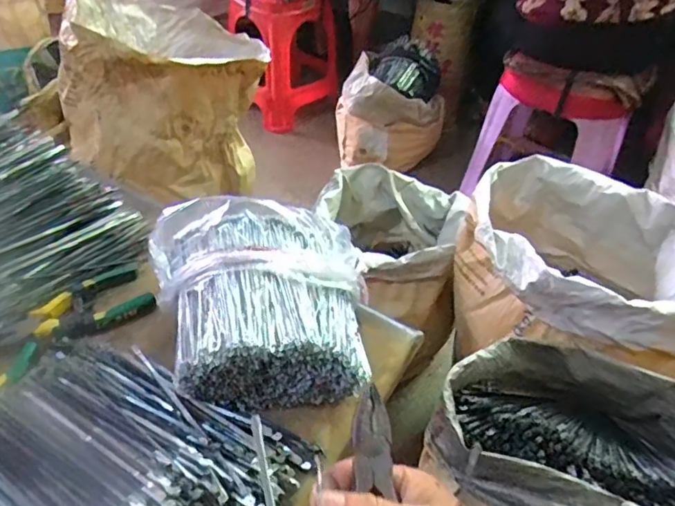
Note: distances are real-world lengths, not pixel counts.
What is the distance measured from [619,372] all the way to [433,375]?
2.159 ft

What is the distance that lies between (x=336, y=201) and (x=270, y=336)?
2.023 ft

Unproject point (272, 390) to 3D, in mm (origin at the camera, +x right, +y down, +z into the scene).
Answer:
(-59, 124, 488)

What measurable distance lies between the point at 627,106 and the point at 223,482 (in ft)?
4.86

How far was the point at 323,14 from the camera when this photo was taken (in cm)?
187.7

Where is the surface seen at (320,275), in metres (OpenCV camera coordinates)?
(-0.017, 0.022, 0.537)

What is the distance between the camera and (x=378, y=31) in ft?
7.11

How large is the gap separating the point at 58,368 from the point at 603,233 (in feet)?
2.95

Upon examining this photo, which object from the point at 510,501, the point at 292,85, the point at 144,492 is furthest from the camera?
the point at 292,85

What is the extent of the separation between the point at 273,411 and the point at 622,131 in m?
1.48

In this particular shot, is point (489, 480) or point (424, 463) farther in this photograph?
point (424, 463)

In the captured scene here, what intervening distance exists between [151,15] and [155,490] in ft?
3.58

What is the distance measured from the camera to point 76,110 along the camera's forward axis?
110.4 cm

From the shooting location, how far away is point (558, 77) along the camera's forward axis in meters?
1.37

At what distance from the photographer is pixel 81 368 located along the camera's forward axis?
0.47 meters

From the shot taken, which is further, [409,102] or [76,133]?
[409,102]

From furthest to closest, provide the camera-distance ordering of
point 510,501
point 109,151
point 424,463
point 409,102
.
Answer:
point 409,102 → point 109,151 → point 424,463 → point 510,501

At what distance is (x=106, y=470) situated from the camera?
1.283 feet

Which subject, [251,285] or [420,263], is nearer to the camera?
[251,285]

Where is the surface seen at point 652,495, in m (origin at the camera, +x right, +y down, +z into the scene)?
(0.331, 0.255, 0.570)

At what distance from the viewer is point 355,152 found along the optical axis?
6.062ft

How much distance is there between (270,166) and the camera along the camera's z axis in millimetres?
1883

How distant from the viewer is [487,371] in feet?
2.19
